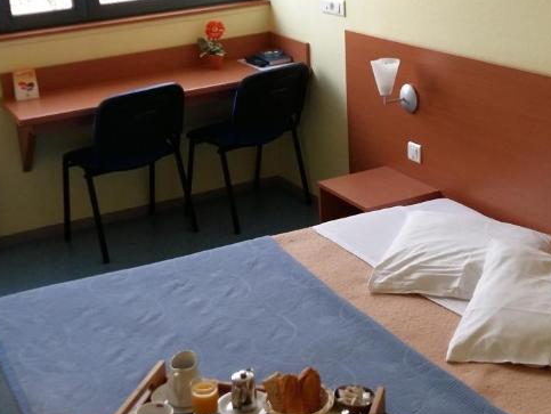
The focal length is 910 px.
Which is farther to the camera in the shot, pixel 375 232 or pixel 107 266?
pixel 107 266

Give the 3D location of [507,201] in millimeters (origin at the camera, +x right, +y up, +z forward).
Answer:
(840, 23, 3338)

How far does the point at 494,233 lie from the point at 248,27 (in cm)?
222

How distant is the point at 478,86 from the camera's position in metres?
3.36

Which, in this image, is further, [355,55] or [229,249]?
[355,55]

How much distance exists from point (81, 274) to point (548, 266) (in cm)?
224

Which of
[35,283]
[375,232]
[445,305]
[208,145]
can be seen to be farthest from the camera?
[208,145]

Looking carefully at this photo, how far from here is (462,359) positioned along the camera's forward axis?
249cm

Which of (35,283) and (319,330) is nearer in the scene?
(319,330)

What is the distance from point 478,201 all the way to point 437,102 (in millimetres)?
430

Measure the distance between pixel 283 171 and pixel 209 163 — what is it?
1.41ft

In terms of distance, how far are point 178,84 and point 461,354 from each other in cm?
210

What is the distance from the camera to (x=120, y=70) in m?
4.57

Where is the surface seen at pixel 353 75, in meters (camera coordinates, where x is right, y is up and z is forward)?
(0.36, 0.61, 4.18)

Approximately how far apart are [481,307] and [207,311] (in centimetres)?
82

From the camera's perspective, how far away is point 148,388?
93.4 inches

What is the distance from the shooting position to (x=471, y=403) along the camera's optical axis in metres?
2.29

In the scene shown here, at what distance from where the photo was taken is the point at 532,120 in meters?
3.13

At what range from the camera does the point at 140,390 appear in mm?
2347

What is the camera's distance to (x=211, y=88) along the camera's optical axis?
4.31 meters

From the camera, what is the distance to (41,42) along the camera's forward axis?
4351 mm

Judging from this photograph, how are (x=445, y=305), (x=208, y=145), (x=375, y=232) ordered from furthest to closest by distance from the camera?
(x=208, y=145)
(x=375, y=232)
(x=445, y=305)

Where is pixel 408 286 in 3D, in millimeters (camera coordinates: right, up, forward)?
(415, -247, 2871)
